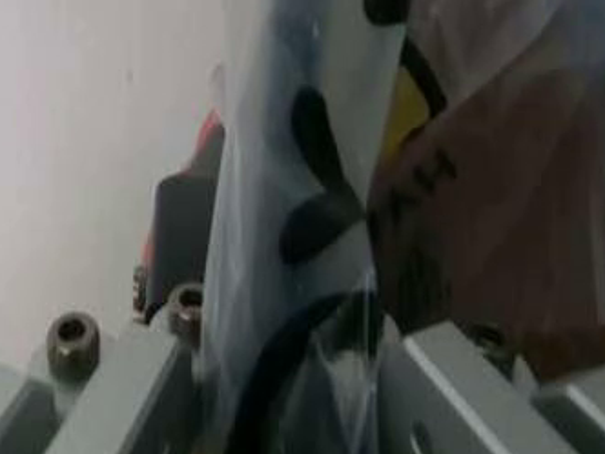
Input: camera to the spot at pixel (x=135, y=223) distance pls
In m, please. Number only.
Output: 0.399
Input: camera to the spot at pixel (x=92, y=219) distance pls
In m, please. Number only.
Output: 0.384
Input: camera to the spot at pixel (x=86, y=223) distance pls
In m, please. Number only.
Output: 0.382
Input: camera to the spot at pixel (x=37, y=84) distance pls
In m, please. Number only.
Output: 0.353
